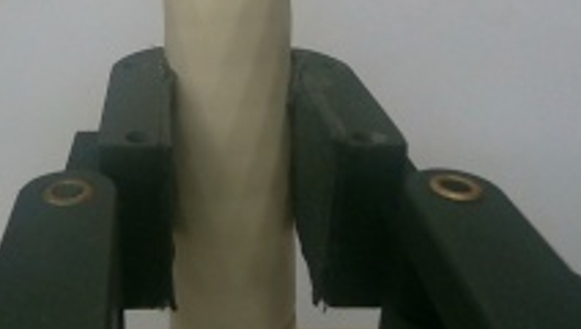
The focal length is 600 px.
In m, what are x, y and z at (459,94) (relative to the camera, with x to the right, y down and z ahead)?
(0.064, -0.028, 0.245)

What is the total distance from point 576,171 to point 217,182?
0.537ft

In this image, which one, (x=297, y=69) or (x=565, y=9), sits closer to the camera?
(x=297, y=69)

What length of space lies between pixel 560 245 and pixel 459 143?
0.048 m

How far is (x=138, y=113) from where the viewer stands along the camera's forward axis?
0.080m

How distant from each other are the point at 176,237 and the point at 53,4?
281 mm

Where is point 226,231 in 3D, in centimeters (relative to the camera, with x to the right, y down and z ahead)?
(-1.0, 1.0, 9.0)

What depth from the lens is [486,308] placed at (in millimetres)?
60

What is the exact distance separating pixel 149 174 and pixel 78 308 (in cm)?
2.4

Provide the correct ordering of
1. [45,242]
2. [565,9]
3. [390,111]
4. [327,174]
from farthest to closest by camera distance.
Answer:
[565,9] > [390,111] > [327,174] > [45,242]

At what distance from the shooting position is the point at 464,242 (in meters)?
0.069

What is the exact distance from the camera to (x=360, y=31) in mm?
275

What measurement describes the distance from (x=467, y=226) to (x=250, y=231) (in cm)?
3.2

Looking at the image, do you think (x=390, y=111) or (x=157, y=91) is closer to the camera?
(x=157, y=91)

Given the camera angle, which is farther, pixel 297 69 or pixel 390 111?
pixel 390 111

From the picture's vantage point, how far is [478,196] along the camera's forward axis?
3.07 inches

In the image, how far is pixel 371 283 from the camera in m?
0.086

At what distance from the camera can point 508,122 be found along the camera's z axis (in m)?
0.233

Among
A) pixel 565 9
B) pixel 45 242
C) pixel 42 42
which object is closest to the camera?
pixel 45 242

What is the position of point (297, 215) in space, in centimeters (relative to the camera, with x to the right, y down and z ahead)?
(0.1, 0.8, 9.4)

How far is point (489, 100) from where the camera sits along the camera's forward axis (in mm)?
241

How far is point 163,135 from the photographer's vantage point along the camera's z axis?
0.074 metres

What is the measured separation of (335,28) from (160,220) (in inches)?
8.60
